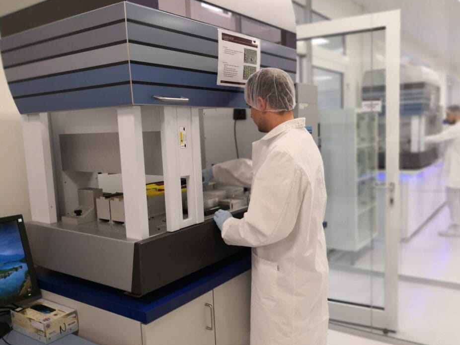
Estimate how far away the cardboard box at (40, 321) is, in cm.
160.9
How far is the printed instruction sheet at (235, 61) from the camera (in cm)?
172.7
